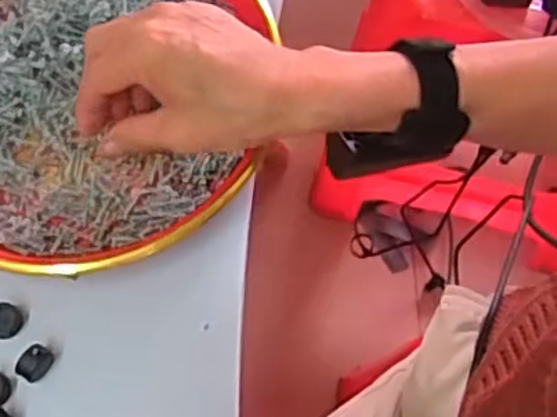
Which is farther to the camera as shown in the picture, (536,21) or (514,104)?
(536,21)

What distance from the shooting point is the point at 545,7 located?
734 mm

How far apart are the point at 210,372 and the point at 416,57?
0.613 feet

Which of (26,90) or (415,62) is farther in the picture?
(26,90)

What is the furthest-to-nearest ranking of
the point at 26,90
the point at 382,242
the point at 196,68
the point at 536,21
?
the point at 382,242
the point at 536,21
the point at 26,90
the point at 196,68

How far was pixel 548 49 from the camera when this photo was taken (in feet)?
1.25

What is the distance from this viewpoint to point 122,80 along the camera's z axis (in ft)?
1.22

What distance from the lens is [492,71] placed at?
14.84 inches

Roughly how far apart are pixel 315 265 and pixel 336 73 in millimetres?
752

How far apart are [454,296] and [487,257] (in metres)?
0.58

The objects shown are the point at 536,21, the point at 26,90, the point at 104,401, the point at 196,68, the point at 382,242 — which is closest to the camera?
the point at 196,68

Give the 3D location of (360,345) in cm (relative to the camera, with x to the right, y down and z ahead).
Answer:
(11.3, 18.9, 109.1)

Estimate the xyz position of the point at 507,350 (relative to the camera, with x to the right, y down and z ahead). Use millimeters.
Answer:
(137, 84, 467)

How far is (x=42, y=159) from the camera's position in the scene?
43.2 cm

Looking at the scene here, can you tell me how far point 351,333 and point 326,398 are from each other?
0.306 feet

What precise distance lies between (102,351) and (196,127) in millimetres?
125

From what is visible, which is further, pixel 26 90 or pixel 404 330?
pixel 404 330

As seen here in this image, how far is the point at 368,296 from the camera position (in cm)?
111.1

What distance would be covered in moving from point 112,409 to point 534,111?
253mm

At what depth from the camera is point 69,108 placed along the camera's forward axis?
441 millimetres

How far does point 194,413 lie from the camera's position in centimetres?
39.2

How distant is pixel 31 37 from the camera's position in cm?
44.6

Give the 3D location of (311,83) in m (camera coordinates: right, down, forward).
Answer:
(0.015, -0.058, 0.359)
